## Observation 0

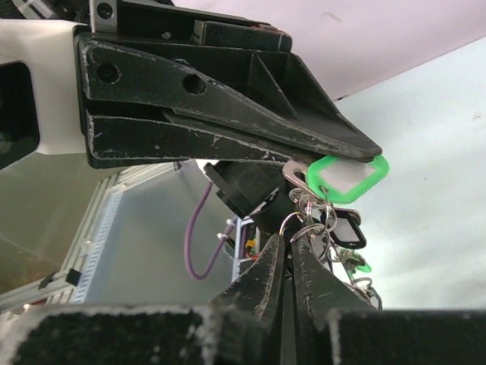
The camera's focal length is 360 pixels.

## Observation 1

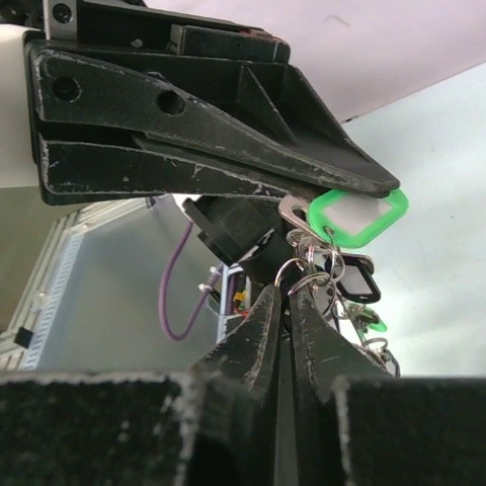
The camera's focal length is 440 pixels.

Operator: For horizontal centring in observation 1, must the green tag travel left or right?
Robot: left
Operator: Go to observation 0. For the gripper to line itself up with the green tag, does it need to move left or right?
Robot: right
